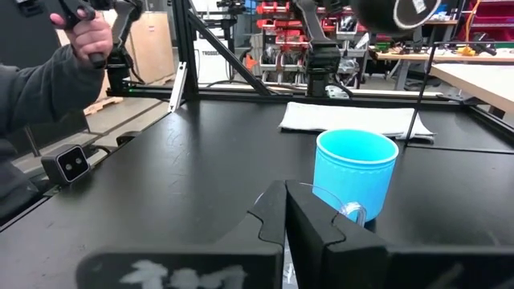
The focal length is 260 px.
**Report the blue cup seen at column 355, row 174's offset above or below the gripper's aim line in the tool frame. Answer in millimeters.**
down 63 mm

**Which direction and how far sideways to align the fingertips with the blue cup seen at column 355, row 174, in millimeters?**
right 88 mm

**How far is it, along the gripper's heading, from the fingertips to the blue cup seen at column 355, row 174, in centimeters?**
13.9 cm

